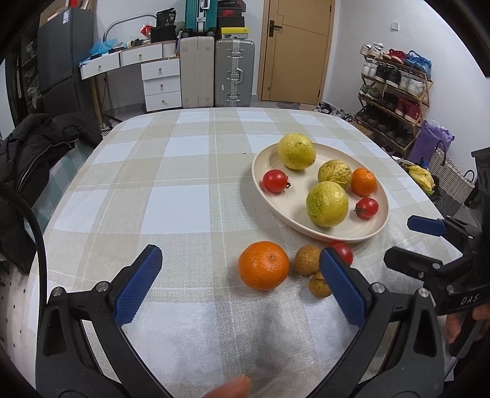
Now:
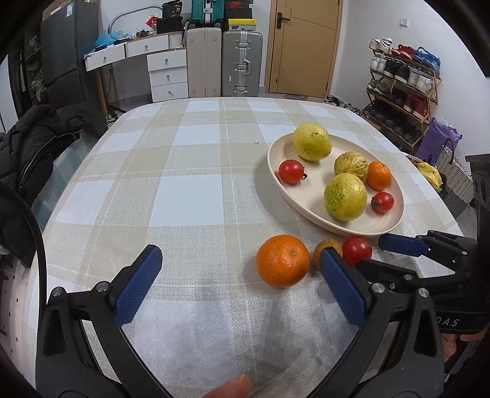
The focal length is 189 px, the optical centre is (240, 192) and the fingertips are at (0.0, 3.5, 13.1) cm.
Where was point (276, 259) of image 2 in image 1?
[255, 264]
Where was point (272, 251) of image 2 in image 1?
[251, 256]
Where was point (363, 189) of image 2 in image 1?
[344, 196]
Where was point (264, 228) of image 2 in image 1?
[248, 235]
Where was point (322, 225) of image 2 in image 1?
[303, 232]
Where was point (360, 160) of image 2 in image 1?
[343, 167]
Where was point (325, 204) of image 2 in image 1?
[307, 211]
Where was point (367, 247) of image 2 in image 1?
[348, 252]
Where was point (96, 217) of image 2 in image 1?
[91, 225]
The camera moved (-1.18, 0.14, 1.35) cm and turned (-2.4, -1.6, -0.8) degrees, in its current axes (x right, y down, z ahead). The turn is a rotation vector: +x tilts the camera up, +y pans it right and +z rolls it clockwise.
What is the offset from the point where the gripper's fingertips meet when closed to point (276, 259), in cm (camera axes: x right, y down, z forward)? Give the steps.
Match in image 1: (255, 264)
Lens distortion: too large to triangulate
Depth ≈ 14.2 cm
Right of the camera ≈ 2.9 cm
Down from the camera ≈ 5.3 cm
Offset = (right, down, depth) - fingertips = (2.9, 5.3, 14.2) - (0.0, 3.5, 13.1) = (2.9, 1.8, 1.1) cm
Between the fingers? no
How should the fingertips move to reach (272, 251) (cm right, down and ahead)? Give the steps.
Match in image 1: (251, 256)
Lens distortion: small
Without the rotation = (251, 256) rotated by (2.4, 1.6, 0.8) degrees = (255, 248)
Shift in x = 255 - 272 = -17 px
Pixels from centre = 255 - 240 = 15 px
Depth = (focal length · move right - pixels from centre · move ahead) / shift = (189 · (-1.18) - 15 · 1.35) / (-17) = (-223.02 - 20.25) / (-17) = -243.27 / (-17) = 14.3 cm
Right of the camera ≈ 2.5 cm
Down from the camera ≈ 4.6 cm
Offset = (right, down, depth) - fingertips = (2.5, 4.6, 14.3) - (0.0, 3.5, 13.1) = (2.5, 1.1, 1.2) cm
Between the fingers? maybe
